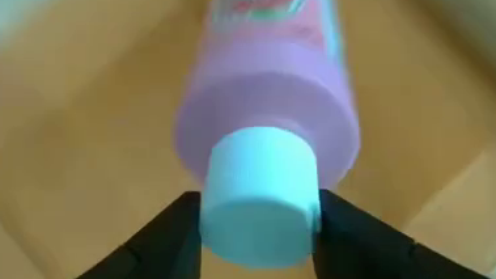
[request] Work out how far the white cap near (259,202) is from the pink bottle near (268,132). Report lengths in mm. Leave out the unit.
[reply] 19
[request] In the real world, how wide is the white cap near (259,202)? Report lengths in mm. Leave out the unit.
[reply] 25
[request] From this vantage point, how far off is the white cap near (259,202)? Report lengths in mm. Leave out the unit.
[reply] 85
[request] How far away from the viewer does the pink bottle near (268,132) sit? Report lengths in mm. Leave out the unit.
[reply] 98
